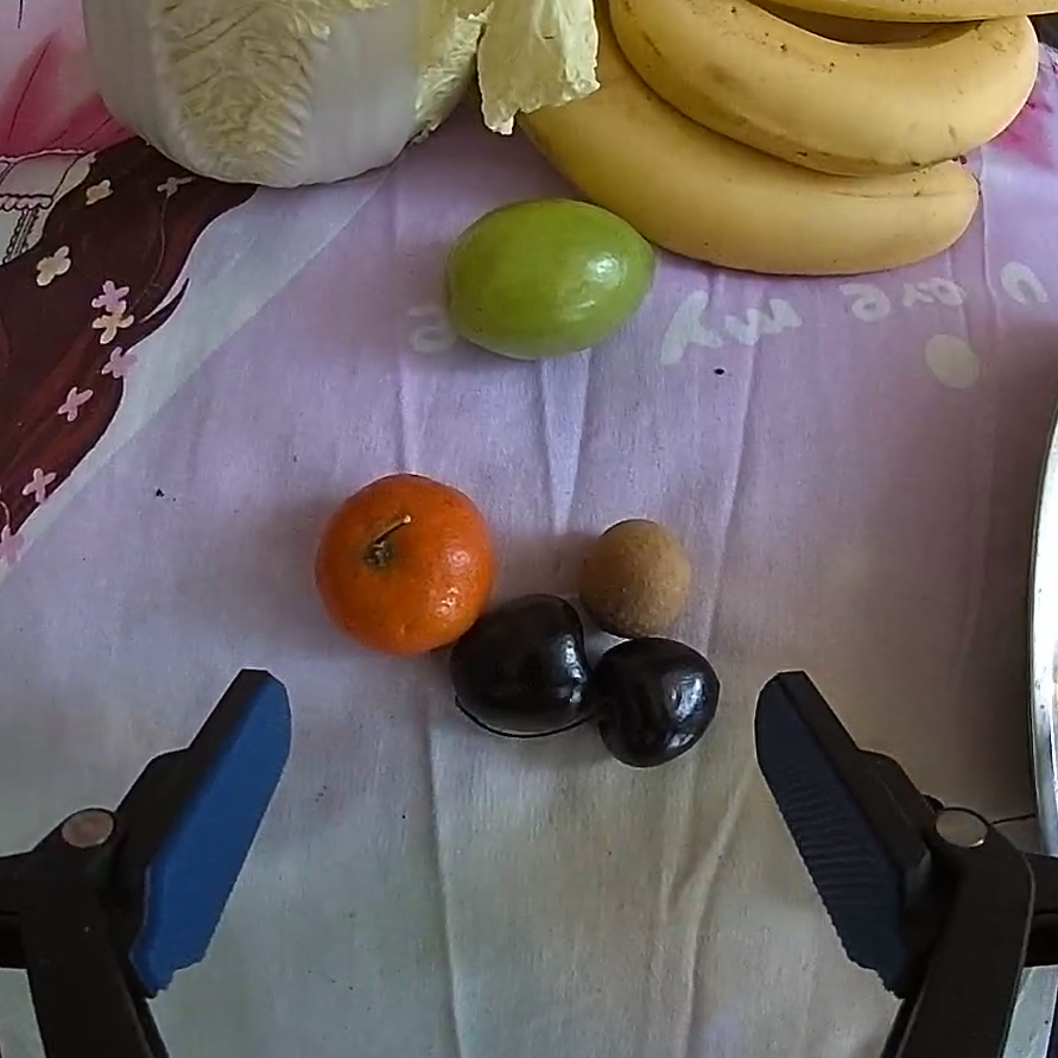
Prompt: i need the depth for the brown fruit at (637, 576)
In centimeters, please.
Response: 15.1

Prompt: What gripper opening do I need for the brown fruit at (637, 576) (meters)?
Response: 0.024

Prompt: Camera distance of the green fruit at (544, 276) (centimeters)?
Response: 15.8

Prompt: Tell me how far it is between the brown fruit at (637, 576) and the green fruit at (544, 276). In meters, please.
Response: 0.069

